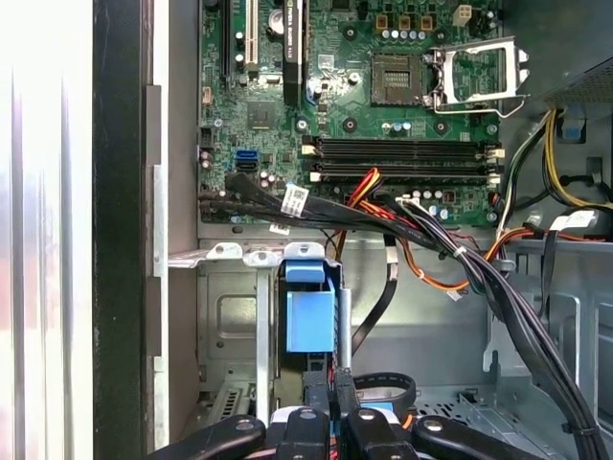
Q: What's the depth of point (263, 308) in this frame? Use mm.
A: 166
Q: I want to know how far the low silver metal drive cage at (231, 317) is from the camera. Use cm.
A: 31.4
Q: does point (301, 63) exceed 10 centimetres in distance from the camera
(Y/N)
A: Y
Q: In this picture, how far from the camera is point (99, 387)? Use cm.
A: 14.4
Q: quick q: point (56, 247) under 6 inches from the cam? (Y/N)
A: N
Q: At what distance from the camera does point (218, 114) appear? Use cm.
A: 30.0
